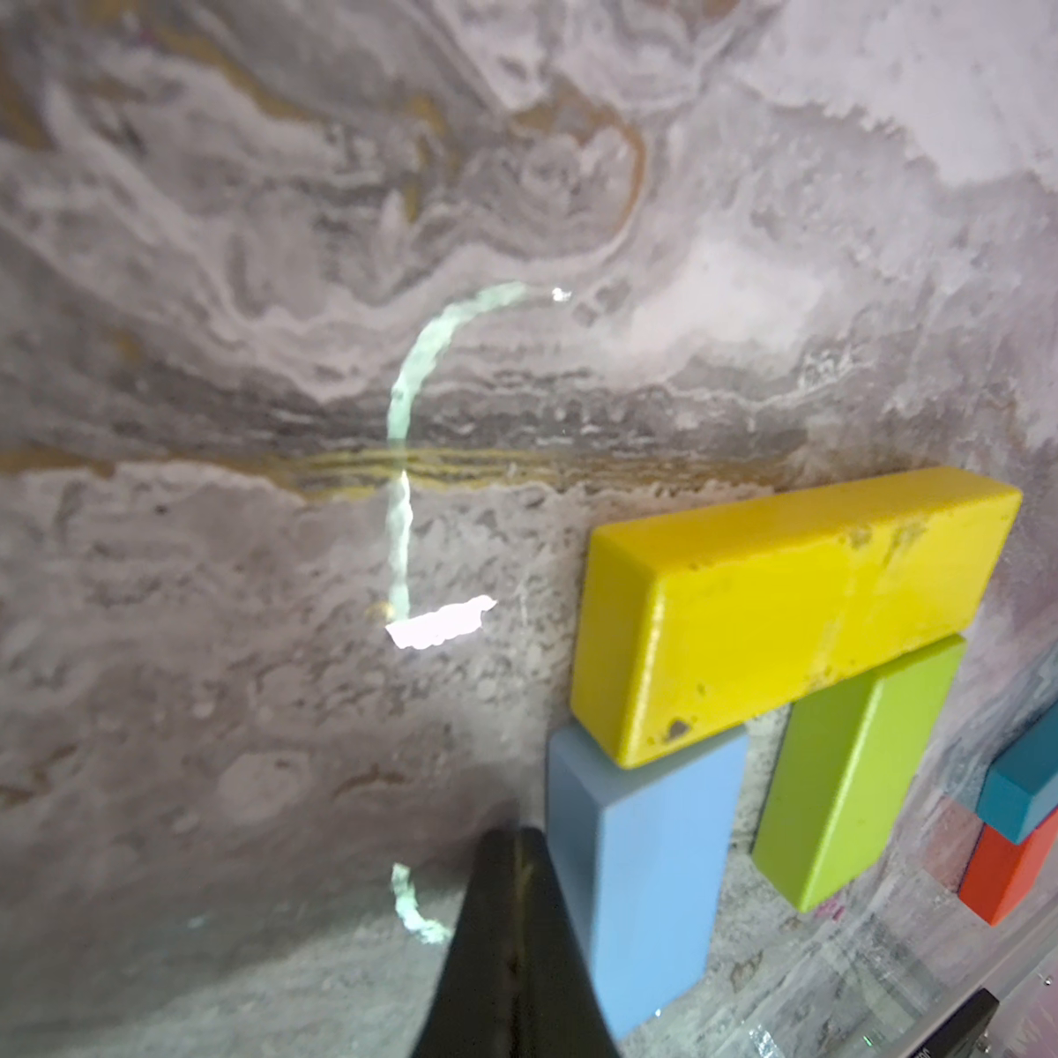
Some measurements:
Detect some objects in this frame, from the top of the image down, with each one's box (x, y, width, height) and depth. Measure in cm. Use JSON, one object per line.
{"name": "yellow block", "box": [571, 468, 449, 300], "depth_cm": 7.6}
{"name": "green block", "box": [752, 636, 214, 275], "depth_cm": 11.5}
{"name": "light blue block", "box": [547, 722, 202, 317], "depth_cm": 9.0}

